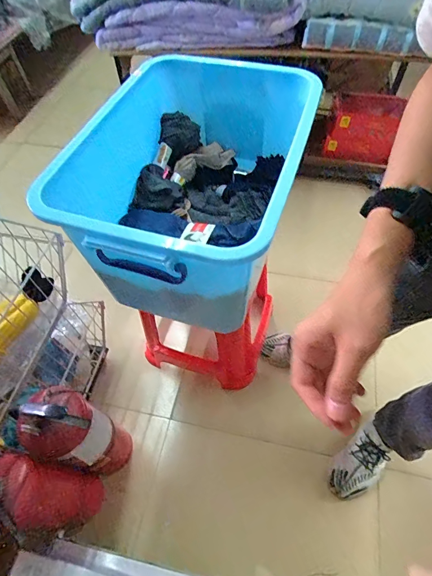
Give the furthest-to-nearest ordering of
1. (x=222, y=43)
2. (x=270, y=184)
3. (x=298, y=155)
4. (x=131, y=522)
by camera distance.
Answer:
(x=222, y=43) > (x=131, y=522) > (x=270, y=184) > (x=298, y=155)

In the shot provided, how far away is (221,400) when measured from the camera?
1033 millimetres

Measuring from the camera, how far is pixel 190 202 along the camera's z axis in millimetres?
766

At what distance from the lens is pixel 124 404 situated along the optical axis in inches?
40.57

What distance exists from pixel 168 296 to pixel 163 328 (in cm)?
49.7

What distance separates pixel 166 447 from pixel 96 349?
1.165ft

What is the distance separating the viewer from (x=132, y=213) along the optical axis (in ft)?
2.285

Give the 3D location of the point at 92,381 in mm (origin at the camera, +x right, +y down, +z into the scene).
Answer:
(-361, 272, 1005)

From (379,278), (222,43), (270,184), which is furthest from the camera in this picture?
(222,43)

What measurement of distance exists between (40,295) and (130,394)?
0.439 m

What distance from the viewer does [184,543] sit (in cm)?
88.1

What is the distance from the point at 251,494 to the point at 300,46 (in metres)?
1.315

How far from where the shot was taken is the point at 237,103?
0.766 m

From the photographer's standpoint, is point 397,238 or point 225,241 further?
point 225,241

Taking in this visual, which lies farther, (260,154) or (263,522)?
(263,522)

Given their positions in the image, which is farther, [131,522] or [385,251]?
[131,522]

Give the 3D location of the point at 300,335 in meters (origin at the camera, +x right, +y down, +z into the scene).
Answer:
(0.074, 0.041, 0.300)

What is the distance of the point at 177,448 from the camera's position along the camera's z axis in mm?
989

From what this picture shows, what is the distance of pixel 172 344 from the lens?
1126 mm

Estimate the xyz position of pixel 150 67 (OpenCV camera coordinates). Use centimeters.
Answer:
(-12.6, -42.3, 66.4)

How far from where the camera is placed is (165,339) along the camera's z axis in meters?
1.118

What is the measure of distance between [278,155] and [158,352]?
2.051 feet

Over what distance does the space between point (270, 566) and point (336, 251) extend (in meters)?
1.015
